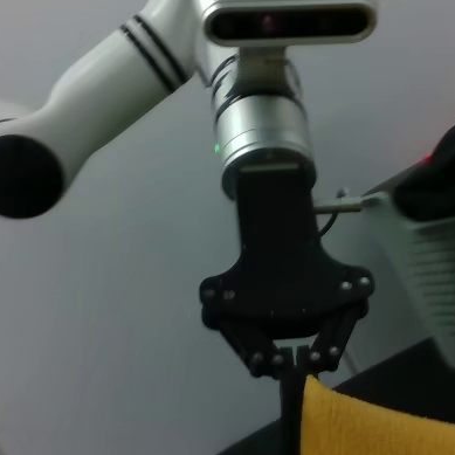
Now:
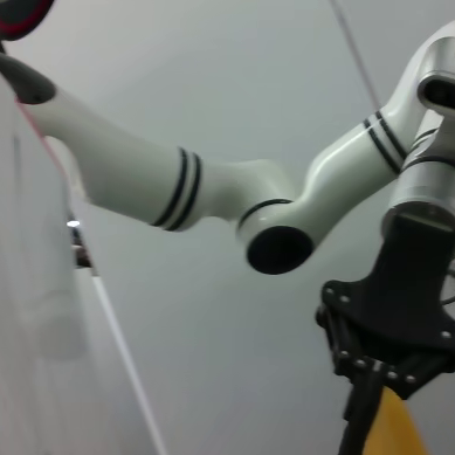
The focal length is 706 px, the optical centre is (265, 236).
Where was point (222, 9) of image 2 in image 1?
out of view
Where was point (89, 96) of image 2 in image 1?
out of view
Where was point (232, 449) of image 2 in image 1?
[18, 367]
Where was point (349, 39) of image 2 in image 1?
out of view
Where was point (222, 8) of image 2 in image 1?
out of view
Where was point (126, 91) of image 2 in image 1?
out of view
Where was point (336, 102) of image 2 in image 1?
out of view
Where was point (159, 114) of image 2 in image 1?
out of view
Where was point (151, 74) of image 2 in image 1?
out of view
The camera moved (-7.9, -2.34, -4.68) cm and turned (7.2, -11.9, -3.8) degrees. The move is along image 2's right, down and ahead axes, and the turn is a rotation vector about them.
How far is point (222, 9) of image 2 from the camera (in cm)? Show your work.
Same point in image 1: out of view, so can't triangulate
Depth: about 86.5 cm
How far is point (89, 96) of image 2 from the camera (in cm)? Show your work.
Same point in image 1: out of view, so can't triangulate
Depth: about 88.6 cm
